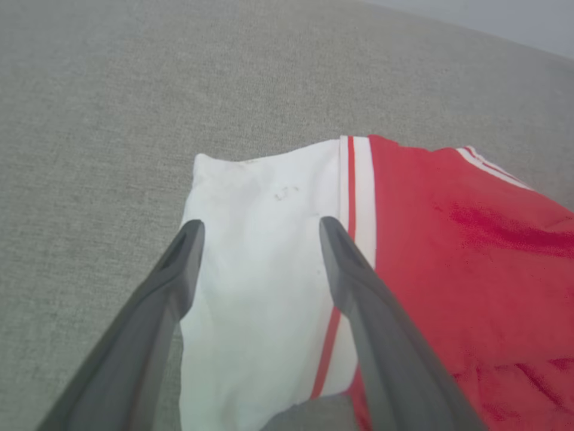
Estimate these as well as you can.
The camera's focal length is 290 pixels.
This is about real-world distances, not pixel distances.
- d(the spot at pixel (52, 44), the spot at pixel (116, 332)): 25.2cm
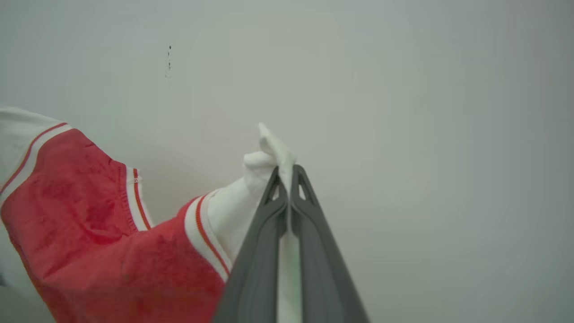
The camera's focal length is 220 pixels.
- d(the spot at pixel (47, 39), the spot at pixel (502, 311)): 94.5cm
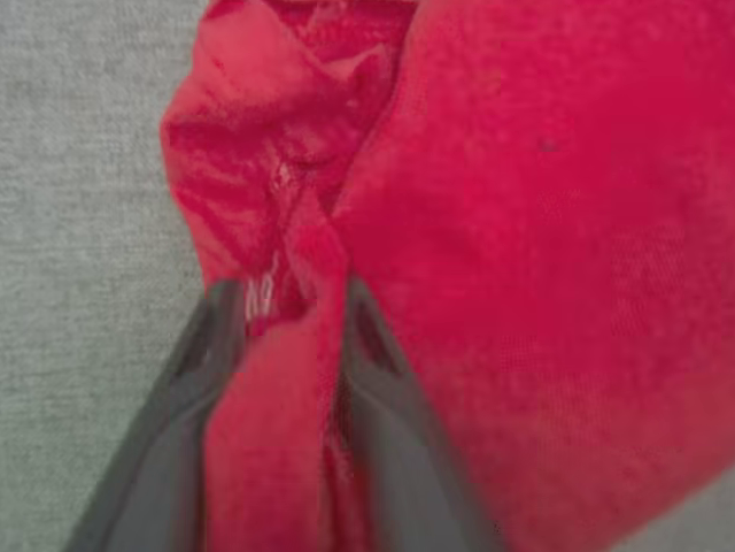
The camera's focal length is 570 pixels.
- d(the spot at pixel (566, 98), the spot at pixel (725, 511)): 11.9cm
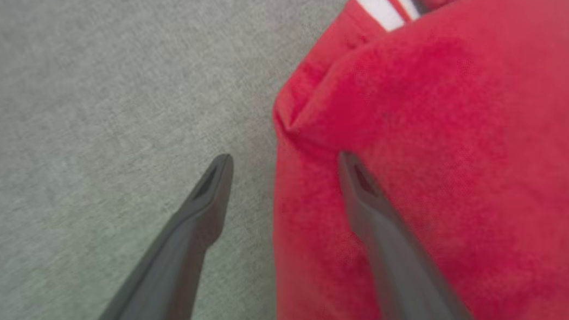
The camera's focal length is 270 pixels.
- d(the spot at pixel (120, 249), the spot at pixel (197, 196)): 5.5cm
